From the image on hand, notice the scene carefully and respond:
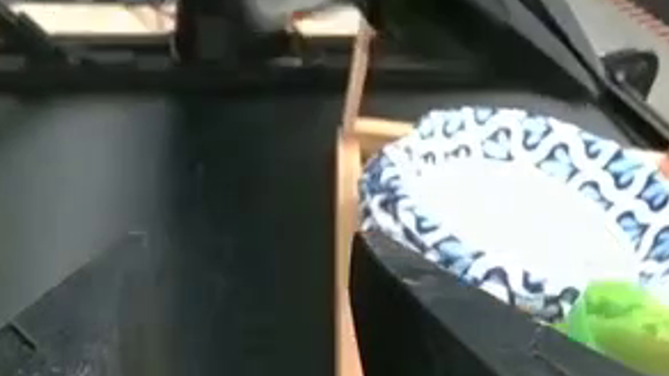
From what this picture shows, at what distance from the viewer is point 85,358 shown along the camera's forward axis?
0.217 feet

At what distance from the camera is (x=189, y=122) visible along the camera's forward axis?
23.39 inches

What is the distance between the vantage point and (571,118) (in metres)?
0.678

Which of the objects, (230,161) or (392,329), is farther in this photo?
(230,161)

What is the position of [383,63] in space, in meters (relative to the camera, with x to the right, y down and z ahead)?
(0.043, -0.118, 0.715)

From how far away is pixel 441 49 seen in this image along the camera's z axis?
0.919 ft

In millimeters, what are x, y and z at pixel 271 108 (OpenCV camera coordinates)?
(-55, -67, 630)

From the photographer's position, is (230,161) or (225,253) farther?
(230,161)

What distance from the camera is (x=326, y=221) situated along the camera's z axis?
0.510m

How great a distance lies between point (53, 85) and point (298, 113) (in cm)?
21.3

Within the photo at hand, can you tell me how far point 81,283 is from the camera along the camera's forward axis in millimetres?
83

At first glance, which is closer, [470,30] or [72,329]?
[72,329]

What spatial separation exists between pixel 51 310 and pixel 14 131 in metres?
0.523

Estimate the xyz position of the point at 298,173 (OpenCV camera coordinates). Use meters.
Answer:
(-0.028, -0.012, 0.555)

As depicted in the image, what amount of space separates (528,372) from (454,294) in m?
0.018

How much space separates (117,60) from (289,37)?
0.525ft

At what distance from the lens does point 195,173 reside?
1.761 feet

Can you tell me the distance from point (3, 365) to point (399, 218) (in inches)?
14.37

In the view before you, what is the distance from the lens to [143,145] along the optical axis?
0.556m

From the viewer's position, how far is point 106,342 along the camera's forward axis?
70mm

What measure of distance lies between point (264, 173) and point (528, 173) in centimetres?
17.8

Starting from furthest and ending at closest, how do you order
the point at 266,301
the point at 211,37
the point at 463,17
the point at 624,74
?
the point at 624,74, the point at 211,37, the point at 266,301, the point at 463,17

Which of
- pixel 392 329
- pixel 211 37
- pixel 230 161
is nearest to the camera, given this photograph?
pixel 392 329
